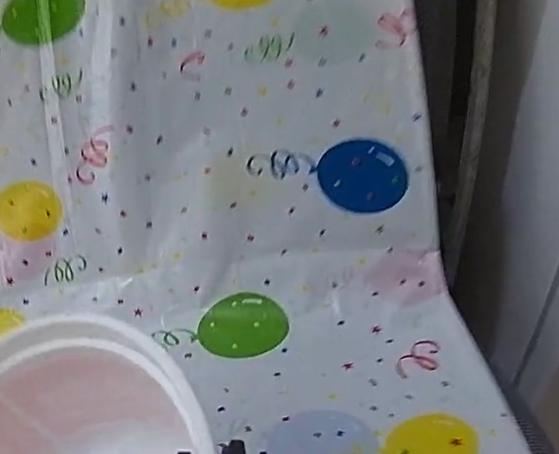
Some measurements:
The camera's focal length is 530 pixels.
I'd like the distance from the camera to the point at <166, 313>. (Unit: inches)
12.2 inches.
Depth order question: does the point at <172, 72> come after the point at <460, 450> going away from the camera? Return a boolean.
True
Given 9.1 inches, is the point at <401, 128> nearer the camera than that? Return a boolean.
False
camera to the point at <424, 137> distance pls
(Unit: inches)
12.3 inches.
